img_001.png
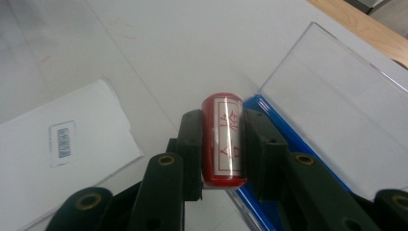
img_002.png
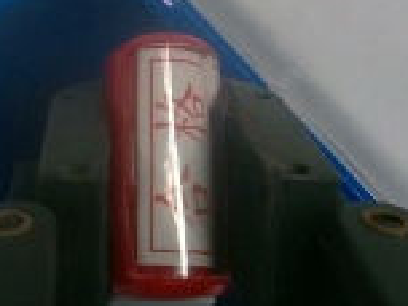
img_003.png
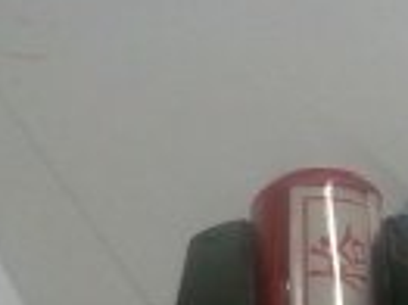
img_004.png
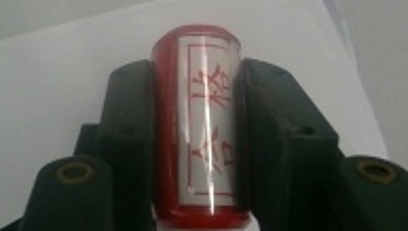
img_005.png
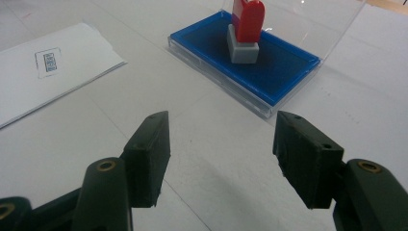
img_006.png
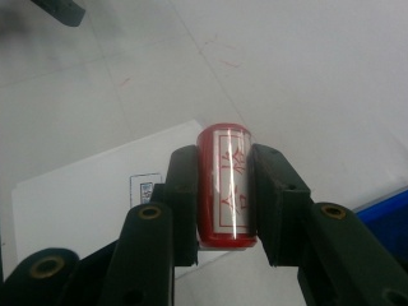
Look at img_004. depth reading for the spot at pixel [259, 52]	15.1 cm.
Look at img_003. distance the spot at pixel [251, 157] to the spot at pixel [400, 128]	6.5 cm.
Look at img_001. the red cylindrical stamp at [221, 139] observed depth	8.9 cm.
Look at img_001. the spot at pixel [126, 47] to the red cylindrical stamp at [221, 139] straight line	23.0 cm.
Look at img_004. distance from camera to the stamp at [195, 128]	9.1 cm.
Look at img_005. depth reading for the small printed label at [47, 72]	20.6 cm.
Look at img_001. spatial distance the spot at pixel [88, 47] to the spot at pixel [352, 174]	33.1 cm.
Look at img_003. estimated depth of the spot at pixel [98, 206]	26.4 cm.
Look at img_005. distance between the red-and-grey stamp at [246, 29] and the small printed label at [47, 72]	19.6 cm.
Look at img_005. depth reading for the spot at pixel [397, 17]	29.4 cm.
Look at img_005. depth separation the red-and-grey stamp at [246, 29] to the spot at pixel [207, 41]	4.3 cm.
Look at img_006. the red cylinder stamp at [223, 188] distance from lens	8.9 cm.
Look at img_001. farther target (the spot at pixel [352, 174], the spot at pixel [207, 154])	The spot at pixel [352, 174].
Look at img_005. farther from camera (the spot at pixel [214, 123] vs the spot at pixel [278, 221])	The spot at pixel [214, 123].
